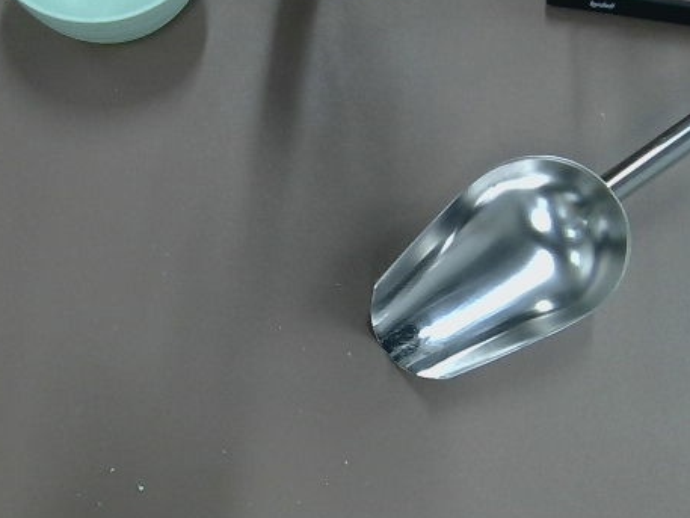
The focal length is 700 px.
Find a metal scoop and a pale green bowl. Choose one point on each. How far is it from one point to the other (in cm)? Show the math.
Metal scoop: pixel (521, 257), depth ≈ 39.9 cm
Pale green bowl: pixel (103, 0), depth ≈ 45.7 cm
Gap in the image plane ≈ 30.6 cm
Depth gap = 45.7 − 39.9 = 5.8 cm
Total distance = √(gap in the image plane² + depth gap²) = √(30.6² + 5.8²) = 31.1 cm
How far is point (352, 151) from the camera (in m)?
0.438
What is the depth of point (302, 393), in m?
0.409
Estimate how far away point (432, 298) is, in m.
0.400
